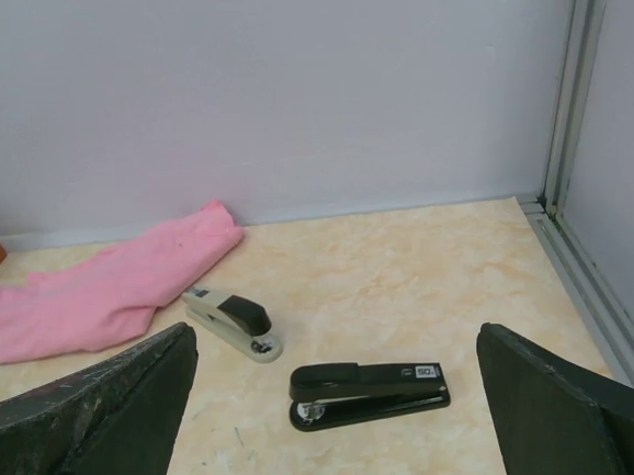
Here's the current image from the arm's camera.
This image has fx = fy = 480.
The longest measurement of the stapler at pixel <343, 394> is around 0.142 m.
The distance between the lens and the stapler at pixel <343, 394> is 0.437 m.
